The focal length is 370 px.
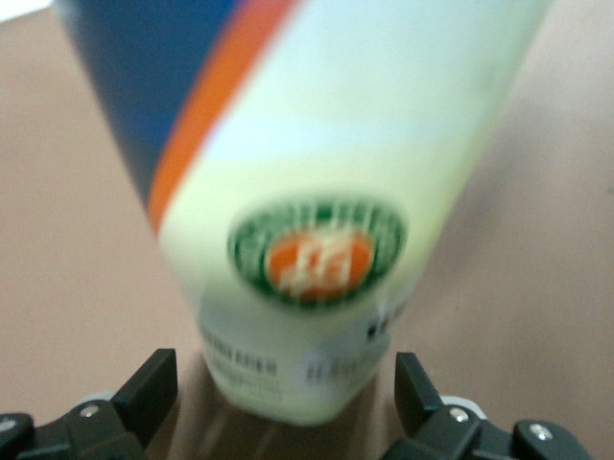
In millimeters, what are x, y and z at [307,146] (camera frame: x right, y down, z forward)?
(0, -15, 62)

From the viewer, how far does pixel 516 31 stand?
154 millimetres

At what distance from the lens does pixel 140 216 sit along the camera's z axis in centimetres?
22.2

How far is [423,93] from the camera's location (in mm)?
60

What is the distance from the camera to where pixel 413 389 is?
123mm

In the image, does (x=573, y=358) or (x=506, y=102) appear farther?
(x=506, y=102)

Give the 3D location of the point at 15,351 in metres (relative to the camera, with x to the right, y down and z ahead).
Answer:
(-0.132, 0.052, 0.165)

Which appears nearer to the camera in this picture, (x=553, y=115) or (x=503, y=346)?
(x=503, y=346)

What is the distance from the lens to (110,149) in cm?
25.9

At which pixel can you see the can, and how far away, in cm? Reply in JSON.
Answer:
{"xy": [317, 192], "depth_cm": 6.7}

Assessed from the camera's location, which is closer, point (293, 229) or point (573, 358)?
point (293, 229)

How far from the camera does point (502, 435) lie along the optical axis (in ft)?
0.34

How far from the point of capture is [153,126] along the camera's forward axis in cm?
6.7

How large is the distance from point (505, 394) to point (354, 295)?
125 millimetres

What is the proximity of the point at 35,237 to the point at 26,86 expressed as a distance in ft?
0.58

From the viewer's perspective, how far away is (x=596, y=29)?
435 mm

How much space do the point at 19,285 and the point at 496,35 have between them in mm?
226

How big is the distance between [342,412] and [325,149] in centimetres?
13.0
